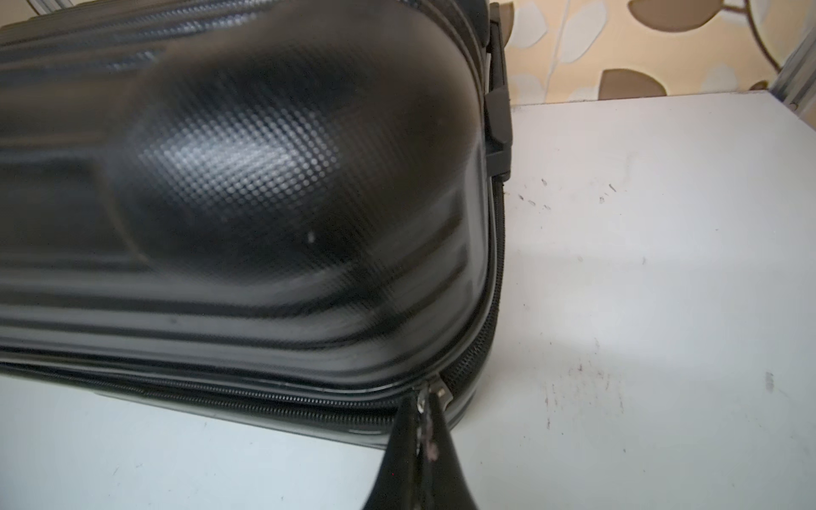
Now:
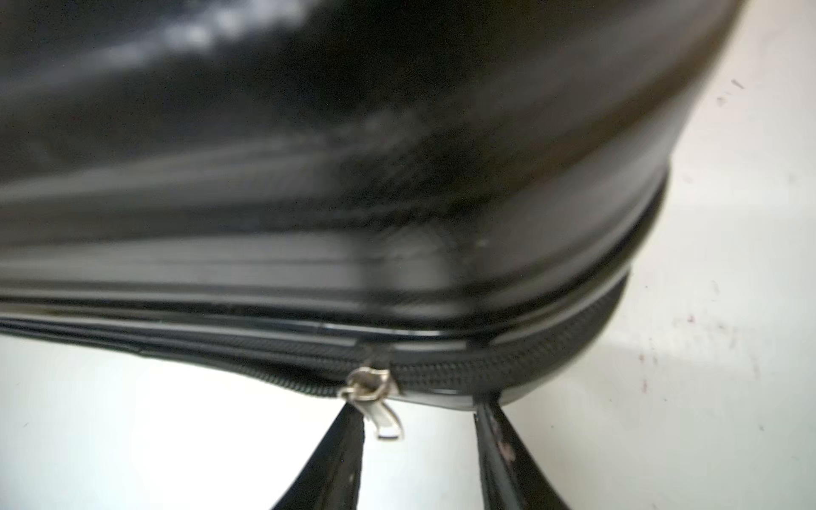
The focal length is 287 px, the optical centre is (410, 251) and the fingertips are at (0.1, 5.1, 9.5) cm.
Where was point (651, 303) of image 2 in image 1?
[554, 356]
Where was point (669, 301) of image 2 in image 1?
[566, 355]
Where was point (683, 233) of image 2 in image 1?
[575, 301]
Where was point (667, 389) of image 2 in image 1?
[563, 425]
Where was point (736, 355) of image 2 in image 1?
[609, 395]
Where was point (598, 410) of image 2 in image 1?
[516, 446]
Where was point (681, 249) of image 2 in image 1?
[574, 313]
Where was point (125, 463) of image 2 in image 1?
out of view
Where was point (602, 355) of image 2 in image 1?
[520, 401]
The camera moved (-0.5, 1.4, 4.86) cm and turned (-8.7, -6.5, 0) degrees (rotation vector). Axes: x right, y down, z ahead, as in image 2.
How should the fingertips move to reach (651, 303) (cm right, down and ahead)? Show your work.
Same point in image 1: (554, 356)
Lens distortion: small
Corrected for the turn = (554, 356) rotated by (8.7, 6.5, 0) degrees = (590, 314)
Parallax in x = 590 - 651 = -61 px
Pixels from centre = 590 - 410 = 180 px
Depth = (focal length * move right - pixels from centre * move ahead) / parallax = (287 * (-0.5) - 180 * 4.86) / (-61) = (-143.5 - 874.8) / (-61) = -1018.3 / (-61) = 16.7 cm
Right of the camera ≈ 14.1 cm
Down from the camera ≈ 2.8 cm
Offset = (right, down, depth) - fingertips = (14.1, 2.8, 16.7) - (0.1, 5.1, 9.5) = (14.0, -2.3, 7.2) cm
Between the fingers? no
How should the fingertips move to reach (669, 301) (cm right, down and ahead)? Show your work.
Same point in image 1: (566, 355)
Lens distortion: small
Corrected for the turn = (566, 355) rotated by (8.7, 6.5, 0) degrees = (603, 313)
Parallax in x = 603 - 669 = -66 px
Pixels from centre = 603 - 410 = 193 px
Depth = (focal length * move right - pixels from centre * move ahead) / parallax = (287 * (-0.5) - 193 * 4.86) / (-66) = (-143.5 - 937.98) / (-66) = -1081.48 / (-66) = 16.4 cm
Right of the camera ≈ 14.9 cm
Down from the camera ≈ 2.7 cm
Offset = (right, down, depth) - fingertips = (14.9, 2.7, 16.4) - (0.1, 5.1, 9.5) = (14.8, -2.4, 6.9) cm
Between the fingers? no
